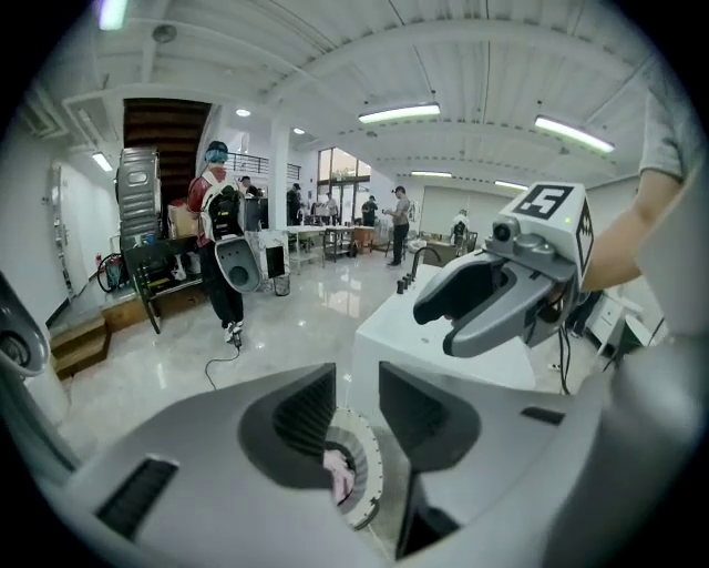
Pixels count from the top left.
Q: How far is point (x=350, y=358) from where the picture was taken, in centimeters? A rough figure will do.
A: approx. 124 cm
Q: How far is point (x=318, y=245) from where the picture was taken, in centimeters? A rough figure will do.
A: approx. 405 cm
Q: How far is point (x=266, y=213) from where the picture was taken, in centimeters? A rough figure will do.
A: approx. 265 cm
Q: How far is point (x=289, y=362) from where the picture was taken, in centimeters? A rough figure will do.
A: approx. 113 cm
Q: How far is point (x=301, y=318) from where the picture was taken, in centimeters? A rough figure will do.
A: approx. 168 cm
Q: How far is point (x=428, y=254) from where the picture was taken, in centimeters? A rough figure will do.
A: approx. 245 cm
